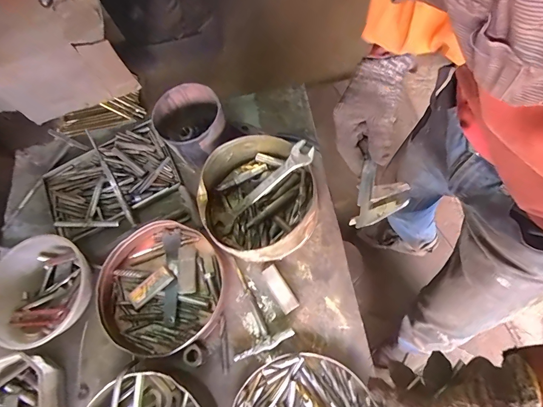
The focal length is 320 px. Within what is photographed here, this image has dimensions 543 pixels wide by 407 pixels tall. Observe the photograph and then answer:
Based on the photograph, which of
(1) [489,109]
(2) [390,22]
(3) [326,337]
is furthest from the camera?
(3) [326,337]

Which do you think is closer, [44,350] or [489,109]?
[489,109]

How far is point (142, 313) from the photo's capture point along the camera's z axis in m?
0.51

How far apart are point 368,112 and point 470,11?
243 mm

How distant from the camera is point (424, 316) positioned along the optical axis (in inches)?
24.98

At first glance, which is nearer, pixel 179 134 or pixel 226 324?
pixel 226 324

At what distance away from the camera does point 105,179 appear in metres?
0.61

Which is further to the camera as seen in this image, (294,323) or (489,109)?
(294,323)

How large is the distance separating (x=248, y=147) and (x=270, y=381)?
36.4cm

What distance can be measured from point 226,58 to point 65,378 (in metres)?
1.54

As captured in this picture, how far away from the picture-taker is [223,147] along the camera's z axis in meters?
0.53

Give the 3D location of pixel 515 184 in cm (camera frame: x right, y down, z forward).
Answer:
(25.9, -2.0, 34.4)

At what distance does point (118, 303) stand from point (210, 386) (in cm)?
19.7

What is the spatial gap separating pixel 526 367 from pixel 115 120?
5.404 ft

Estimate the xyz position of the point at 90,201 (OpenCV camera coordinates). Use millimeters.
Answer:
(-336, -4, 599)

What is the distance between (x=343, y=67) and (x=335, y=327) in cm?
211.9

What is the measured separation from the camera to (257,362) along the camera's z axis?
0.48 metres

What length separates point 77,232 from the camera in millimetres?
578

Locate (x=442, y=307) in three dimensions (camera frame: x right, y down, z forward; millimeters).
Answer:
(310, 190, 588)

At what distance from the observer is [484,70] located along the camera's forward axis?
0.19 meters

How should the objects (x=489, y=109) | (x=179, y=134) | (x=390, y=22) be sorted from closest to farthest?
(x=489, y=109) → (x=390, y=22) → (x=179, y=134)

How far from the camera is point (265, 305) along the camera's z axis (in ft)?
1.67

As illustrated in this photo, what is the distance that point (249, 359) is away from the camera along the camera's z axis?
18.94 inches
